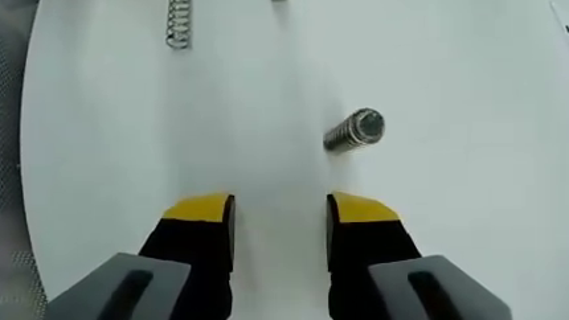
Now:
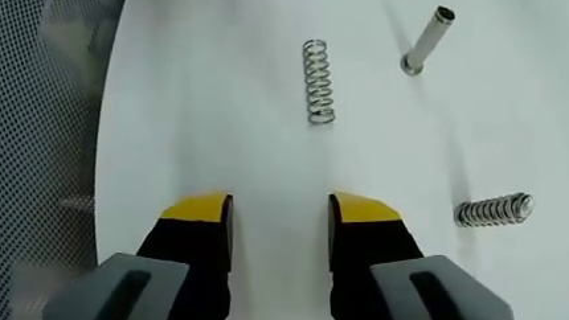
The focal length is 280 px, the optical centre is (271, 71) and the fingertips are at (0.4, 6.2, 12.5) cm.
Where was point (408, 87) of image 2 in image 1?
[274, 14]
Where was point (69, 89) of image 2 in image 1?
[2, 56]
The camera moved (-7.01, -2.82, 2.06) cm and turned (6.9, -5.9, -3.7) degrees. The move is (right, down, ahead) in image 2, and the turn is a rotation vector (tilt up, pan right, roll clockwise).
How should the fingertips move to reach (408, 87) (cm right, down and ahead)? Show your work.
Same point in image 1: (274, 14)
Lens distortion: too large to triangulate
Depth by eye: about 17.1 cm
Right of the camera: about 9.1 cm
Down from the camera: about 1.1 cm
From the fingertips = (right, down, depth) - fingertips = (9.1, 1.1, 17.1) - (0.4, 6.2, 12.5) = (8.7, -5.1, 4.6) cm
Would closing now pinch that exact spot? no
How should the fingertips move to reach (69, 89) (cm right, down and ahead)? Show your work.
Same point in image 1: (2, 56)
Lens distortion: too large to triangulate
Depth by eye: about 18.2 cm
Right of the camera: about -16.3 cm
Down from the camera: about 1.4 cm
From the fingertips = (right, down, depth) - fingertips = (-16.3, 1.4, 18.2) - (0.4, 6.2, 12.5) = (-16.7, -4.8, 5.7) cm
Would closing now pinch that exact spot? no
